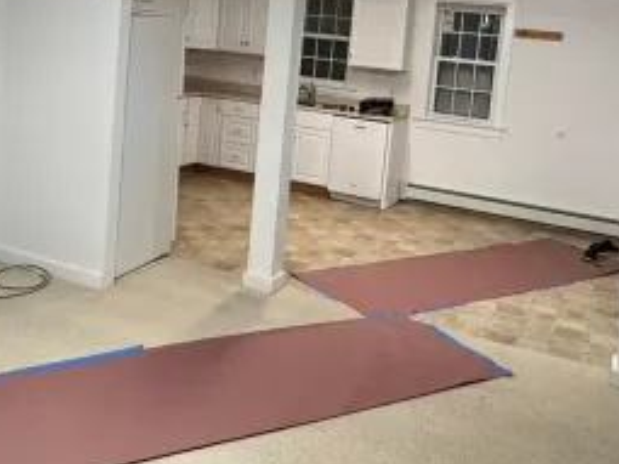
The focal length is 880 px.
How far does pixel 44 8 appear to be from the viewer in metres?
5.35

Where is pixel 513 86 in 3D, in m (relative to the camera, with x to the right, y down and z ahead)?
(1.95, -1.39, 8.73)

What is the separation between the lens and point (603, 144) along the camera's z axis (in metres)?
8.42

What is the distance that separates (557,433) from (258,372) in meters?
1.44

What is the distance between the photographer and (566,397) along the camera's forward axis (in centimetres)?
447

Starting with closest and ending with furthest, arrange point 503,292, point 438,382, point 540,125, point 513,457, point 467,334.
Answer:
point 513,457 → point 438,382 → point 467,334 → point 503,292 → point 540,125

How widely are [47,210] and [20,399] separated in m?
2.04

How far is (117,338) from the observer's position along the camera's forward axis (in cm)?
462

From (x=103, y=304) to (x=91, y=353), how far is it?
80cm

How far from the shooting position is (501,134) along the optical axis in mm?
8809

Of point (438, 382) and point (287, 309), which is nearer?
point (438, 382)

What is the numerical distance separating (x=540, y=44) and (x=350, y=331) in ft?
15.3

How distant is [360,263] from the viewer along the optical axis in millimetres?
6637

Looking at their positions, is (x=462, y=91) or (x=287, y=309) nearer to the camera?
(x=287, y=309)

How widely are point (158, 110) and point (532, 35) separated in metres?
4.33

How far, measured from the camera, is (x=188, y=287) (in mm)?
5614

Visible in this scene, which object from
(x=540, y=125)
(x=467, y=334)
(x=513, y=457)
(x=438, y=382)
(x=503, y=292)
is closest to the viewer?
(x=513, y=457)

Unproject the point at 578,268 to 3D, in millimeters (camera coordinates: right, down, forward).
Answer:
(2143, 308, 7166)

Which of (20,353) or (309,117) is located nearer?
(20,353)

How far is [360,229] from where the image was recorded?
777 cm

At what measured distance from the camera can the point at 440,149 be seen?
9098mm

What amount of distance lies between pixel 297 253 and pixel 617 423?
3.05 metres

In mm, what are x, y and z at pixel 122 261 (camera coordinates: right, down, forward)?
(-1224, 197, 5637)
